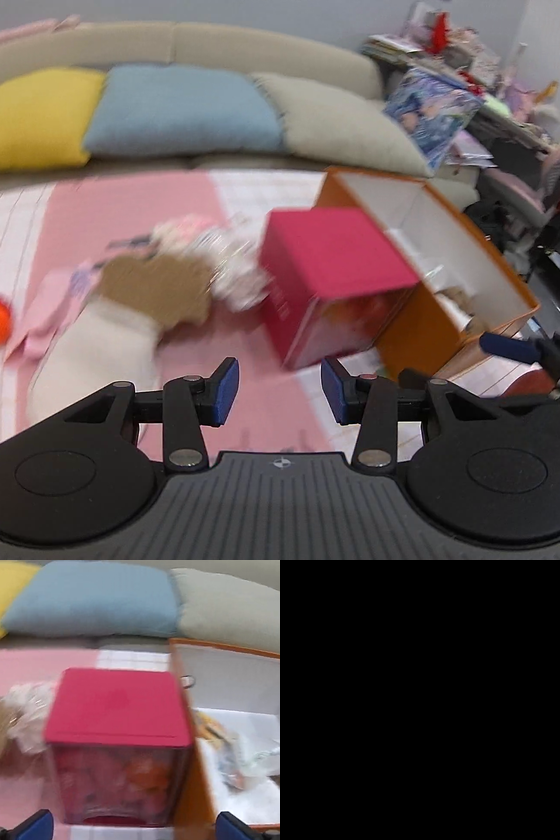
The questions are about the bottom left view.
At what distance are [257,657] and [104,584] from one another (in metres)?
0.45

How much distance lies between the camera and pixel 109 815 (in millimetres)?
279

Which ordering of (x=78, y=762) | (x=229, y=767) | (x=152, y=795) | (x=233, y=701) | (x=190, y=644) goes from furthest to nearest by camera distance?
(x=233, y=701) > (x=190, y=644) > (x=229, y=767) > (x=152, y=795) > (x=78, y=762)

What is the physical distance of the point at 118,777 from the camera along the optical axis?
25.0 cm

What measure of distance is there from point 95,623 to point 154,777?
478 mm

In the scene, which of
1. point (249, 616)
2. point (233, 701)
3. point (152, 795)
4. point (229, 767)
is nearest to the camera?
point (152, 795)

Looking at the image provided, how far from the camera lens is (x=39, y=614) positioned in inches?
24.81

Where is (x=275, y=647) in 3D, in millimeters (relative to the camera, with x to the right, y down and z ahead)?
(313, -130, 639)

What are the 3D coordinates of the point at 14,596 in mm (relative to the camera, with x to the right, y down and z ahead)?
(-320, -281, 693)

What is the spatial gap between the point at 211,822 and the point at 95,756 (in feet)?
0.35

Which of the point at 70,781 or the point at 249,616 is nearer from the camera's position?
the point at 70,781

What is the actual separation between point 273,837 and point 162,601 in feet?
2.18

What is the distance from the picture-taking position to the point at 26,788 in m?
0.31

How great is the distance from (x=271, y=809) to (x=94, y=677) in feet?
0.71

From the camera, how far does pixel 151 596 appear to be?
0.68m

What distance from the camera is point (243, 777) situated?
0.904 feet

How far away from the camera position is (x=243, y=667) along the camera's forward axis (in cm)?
42.5

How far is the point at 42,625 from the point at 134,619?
0.21 meters

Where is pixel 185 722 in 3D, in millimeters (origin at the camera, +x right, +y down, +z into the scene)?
(39, 18, 249)

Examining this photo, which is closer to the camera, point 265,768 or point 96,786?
point 96,786

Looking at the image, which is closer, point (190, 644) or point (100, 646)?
point (190, 644)

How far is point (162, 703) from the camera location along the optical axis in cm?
26.6

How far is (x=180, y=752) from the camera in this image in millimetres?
234
